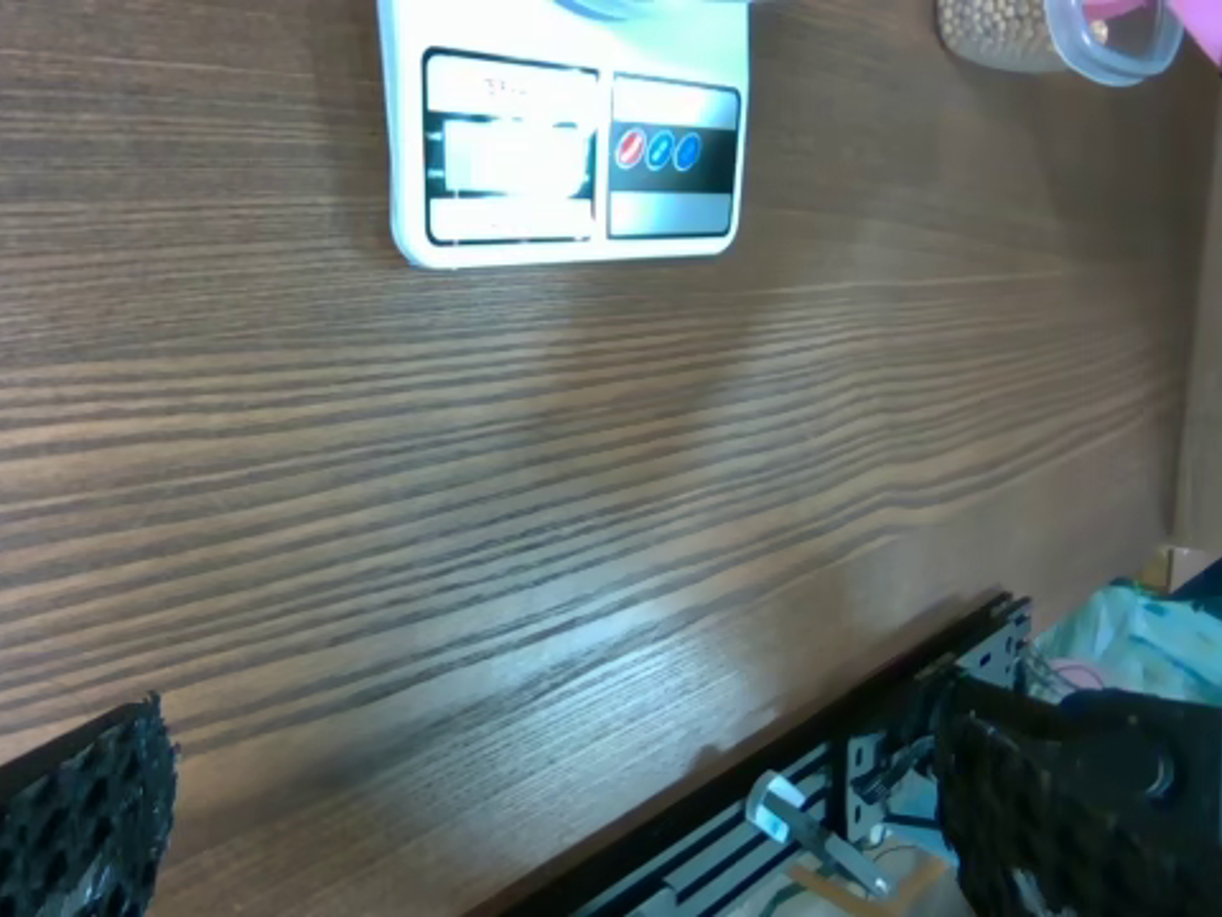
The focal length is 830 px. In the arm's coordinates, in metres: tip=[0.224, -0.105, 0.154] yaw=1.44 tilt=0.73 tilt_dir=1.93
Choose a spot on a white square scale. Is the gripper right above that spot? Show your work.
White square scale: pixel (563, 110)
Spot straight below the gripper: (190, 511)
Offset right in the picture: about 0.114 m
Offset up in the picture: about 0.123 m
Picture right, in the arm's axes = (cos(yaw), sin(yaw)) = (cos(1.44), sin(1.44)) = (0.130, 0.991)
Picture up, in the arm's axes = (-sin(yaw), cos(yaw)) = (-0.991, 0.130)
Move = offset right * picture right + offset up * picture up = 0.114 * (0.130, 0.991) + 0.123 * (-0.991, 0.130) = (-0.107, 0.129) m
Target = tip + move = (0.224, -0.105) + (-0.107, 0.129) = (0.117, 0.024) m
Distance to move = sqrt((-0.107)^2 + 0.129^2) = 0.168 m
Lined up (within 0.02 m)? 0.168 >= 0.02, so no
